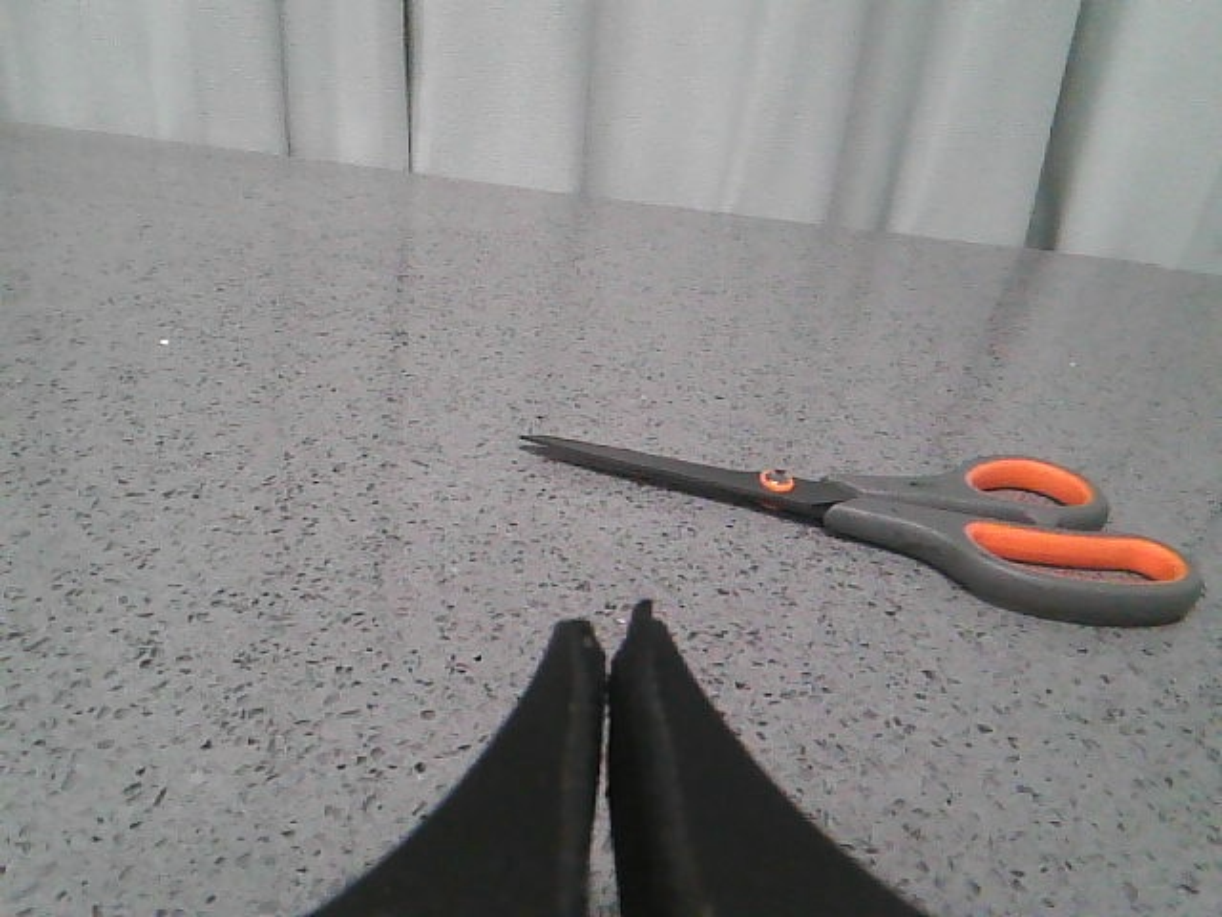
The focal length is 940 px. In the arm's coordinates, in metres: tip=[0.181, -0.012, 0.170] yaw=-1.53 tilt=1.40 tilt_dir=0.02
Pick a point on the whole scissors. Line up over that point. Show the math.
Whole scissors: at (900, 522)
Where the gripper would land: below the image
Gap right in the image ≈ 0.095 m
Gap up in the image ≈ 0.138 m
Image right, in the arm's axes = (cos(yaw), sin(yaw)) = (cos(-1.53), sin(-1.53)) = (0.041, -0.999)
Image up, in the arm's axes = (-sin(yaw), cos(yaw)) = (0.999, 0.041)
Move = gap right × image right + gap up × image up = 0.095 × (0.041, -0.999) + 0.138 × (0.999, 0.041) = (0.142, -0.089) m
Target = tip + move = (0.181, -0.012) + (0.142, -0.089) = (0.323, -0.101) m
Distance to move = √(0.142² + (-0.089)²) = 0.168 m
Already lined up (within 0.02 m)? 0.168 ≥ 0.02, so no
